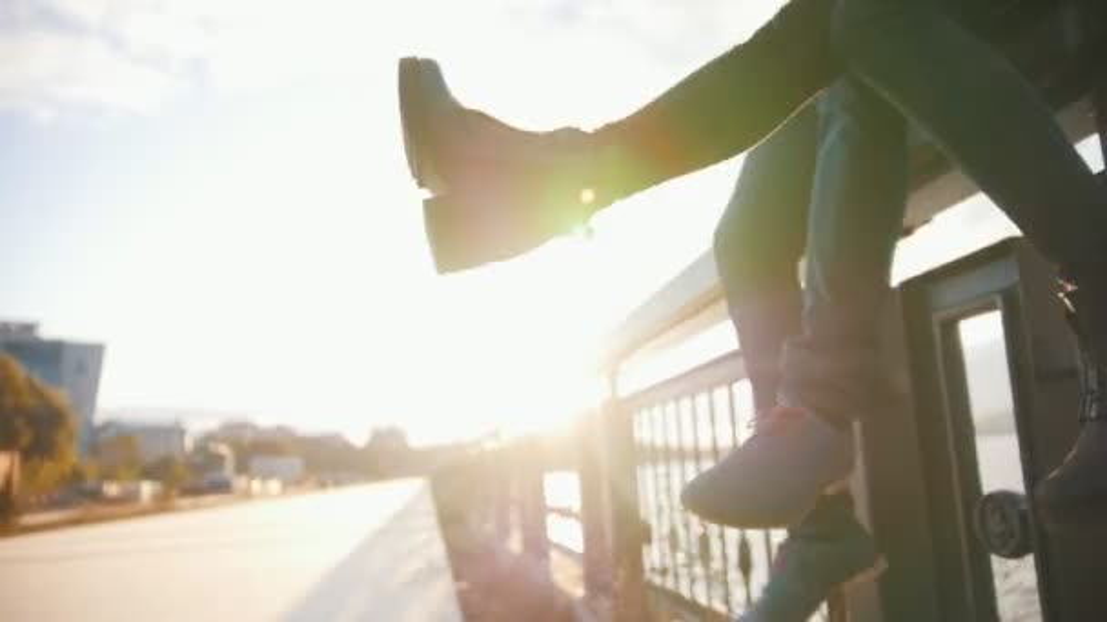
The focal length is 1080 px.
Query: For the ankle boot located at x=1089, y=446 and the vertical metal bar located at x=720, y=528, whose distance to the camera is larger?
Result: The vertical metal bar
Query: How far would I have to move to get from the ankle boot located at x=1089, y=446 to the railing post located at x=594, y=510 in a straight line?
Result: Around 3.06 m
